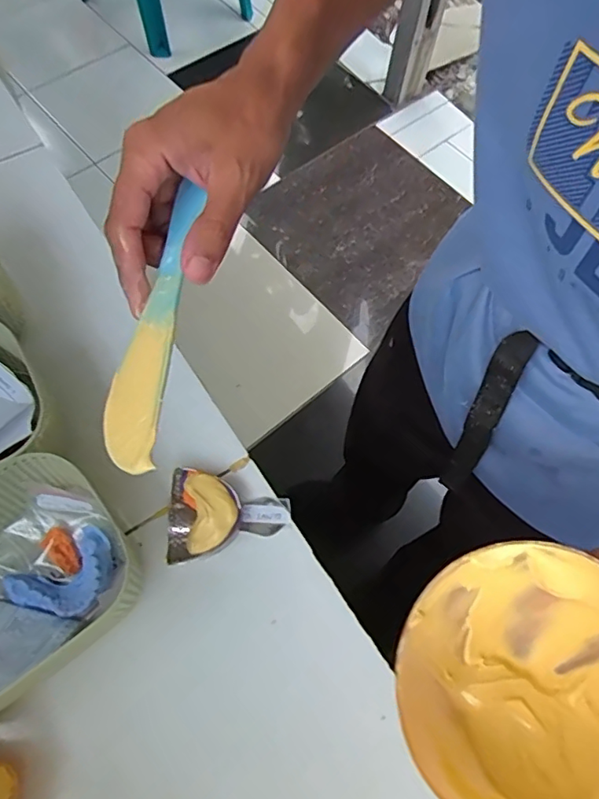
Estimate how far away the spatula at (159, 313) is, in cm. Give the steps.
Endpoints: (183, 180), (126, 473)
True size ≈ 14.8 cm
Size in pixels = √((183 − 126)² + (473 − 180)²) = 298 px
Focal length ≈ 540 px
Depth = focal length × true size / size in pixels = 540 × 14.8 / 298 = 26.8 cm
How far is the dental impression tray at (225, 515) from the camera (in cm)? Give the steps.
Endpoints: (167, 516), (290, 516)
True size ≈ 9.0 cm
Size in pixels = 290 − 167 = 123 px
Depth = focal length × true size / size in pixels = 540 × 9.0 / 123 = 39.5 cm
